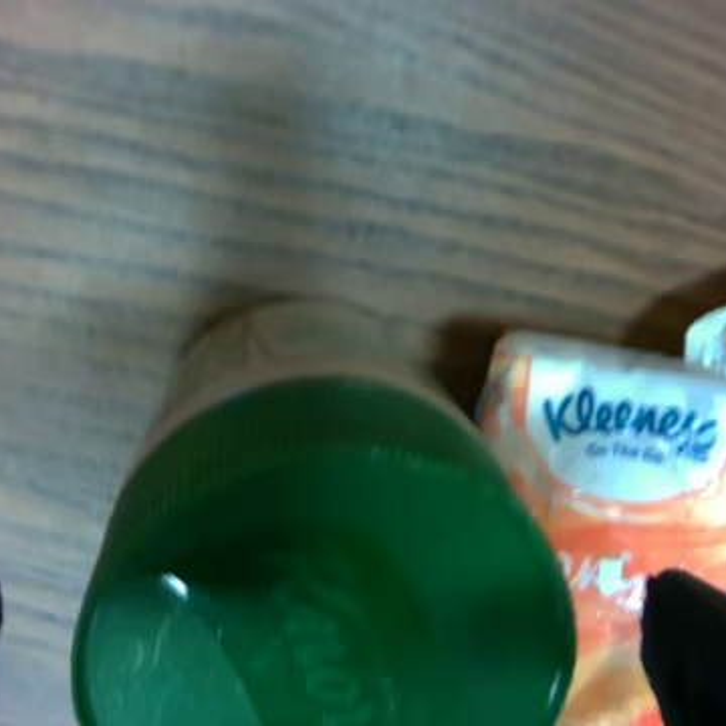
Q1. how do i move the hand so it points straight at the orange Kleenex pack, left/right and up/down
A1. 5.4 centimeters right, then 0.9 centimeters up

